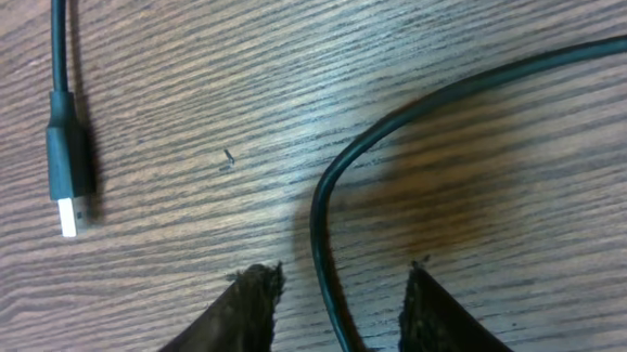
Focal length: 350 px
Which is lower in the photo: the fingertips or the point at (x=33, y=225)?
The fingertips.

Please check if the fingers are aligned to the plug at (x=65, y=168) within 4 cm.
No

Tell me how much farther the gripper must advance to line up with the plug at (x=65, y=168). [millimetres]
32 mm.

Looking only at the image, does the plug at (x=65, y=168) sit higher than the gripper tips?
Yes.

